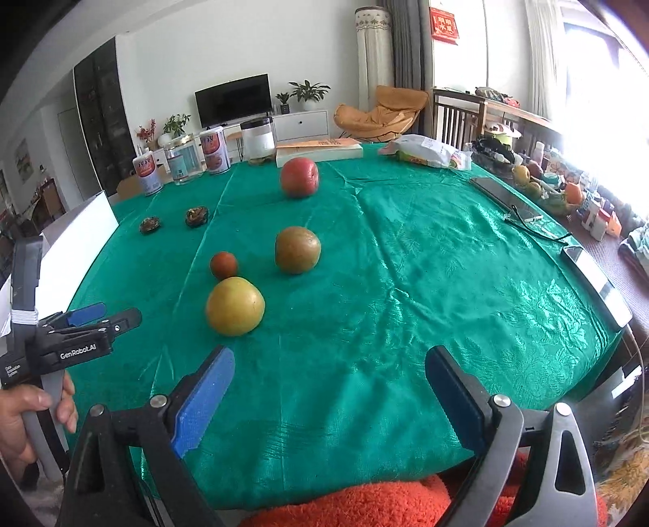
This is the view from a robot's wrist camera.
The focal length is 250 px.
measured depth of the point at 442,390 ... 9.1 cm
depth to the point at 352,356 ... 18.9 cm
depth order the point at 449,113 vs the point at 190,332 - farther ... the point at 449,113
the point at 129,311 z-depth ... 17.8 cm
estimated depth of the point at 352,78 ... 221.8 cm
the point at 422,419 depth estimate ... 14.6 cm
